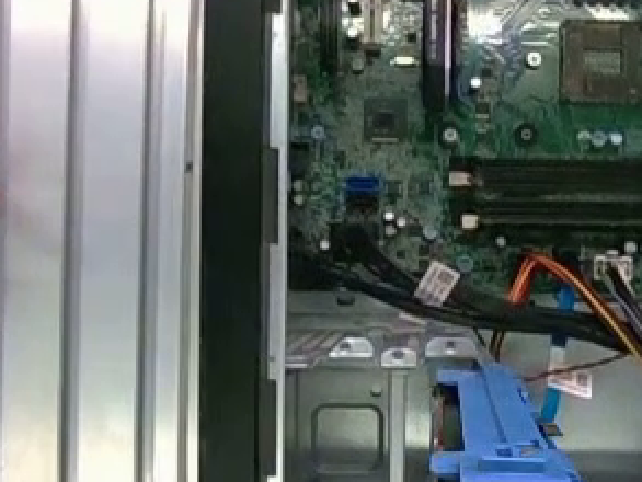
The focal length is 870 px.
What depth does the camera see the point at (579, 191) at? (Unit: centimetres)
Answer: Approximately 42cm.
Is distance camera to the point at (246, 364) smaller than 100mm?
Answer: No.
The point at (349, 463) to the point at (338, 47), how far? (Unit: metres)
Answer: Approximately 0.21m.
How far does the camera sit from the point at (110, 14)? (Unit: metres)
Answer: Approximately 0.48m.
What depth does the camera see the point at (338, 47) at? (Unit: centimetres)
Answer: Approximately 44cm.
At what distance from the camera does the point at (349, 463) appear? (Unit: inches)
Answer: Approximately 18in.
